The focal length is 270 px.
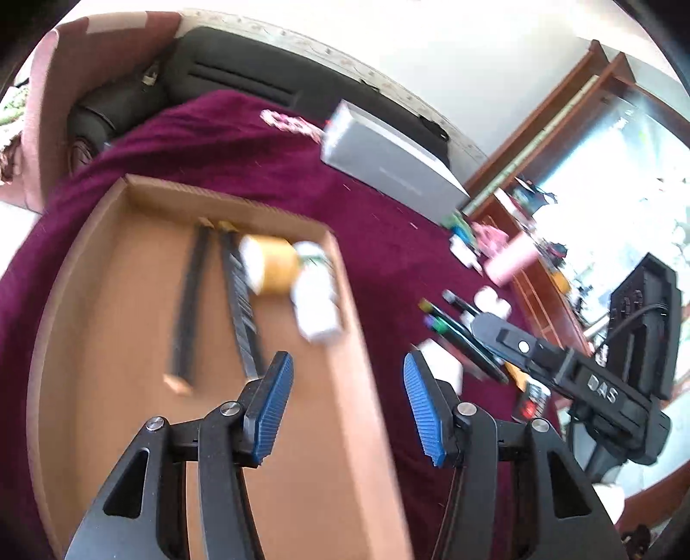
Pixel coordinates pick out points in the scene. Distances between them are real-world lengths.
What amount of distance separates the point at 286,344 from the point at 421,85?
174.5cm

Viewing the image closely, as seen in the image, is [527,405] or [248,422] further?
[527,405]

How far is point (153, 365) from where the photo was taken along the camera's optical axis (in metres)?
0.125

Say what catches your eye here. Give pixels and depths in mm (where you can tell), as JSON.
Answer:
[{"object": "white bottle", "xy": [314, 297], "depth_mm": 198}, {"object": "shallow cardboard box", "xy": [120, 344]}, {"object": "yellow jar", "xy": [271, 269], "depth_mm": 190}]

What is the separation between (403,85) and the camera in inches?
47.97

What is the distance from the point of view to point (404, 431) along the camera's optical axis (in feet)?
0.667

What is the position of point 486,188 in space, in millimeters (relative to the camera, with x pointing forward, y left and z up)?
(1527, -956, 707)

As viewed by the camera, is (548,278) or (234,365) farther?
(548,278)

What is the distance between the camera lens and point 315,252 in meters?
0.219

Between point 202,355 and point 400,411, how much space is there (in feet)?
0.554

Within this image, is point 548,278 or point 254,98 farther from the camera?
point 548,278

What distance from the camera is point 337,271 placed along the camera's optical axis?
22.4 centimetres

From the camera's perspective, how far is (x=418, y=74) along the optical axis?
45.50 inches

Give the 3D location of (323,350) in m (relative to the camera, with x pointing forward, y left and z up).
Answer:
(0.206, 0.018, -0.047)

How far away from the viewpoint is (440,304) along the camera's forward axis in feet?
1.170

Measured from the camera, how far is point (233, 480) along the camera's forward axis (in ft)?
0.153

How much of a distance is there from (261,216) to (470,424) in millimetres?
210

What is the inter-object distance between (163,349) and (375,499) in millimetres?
170
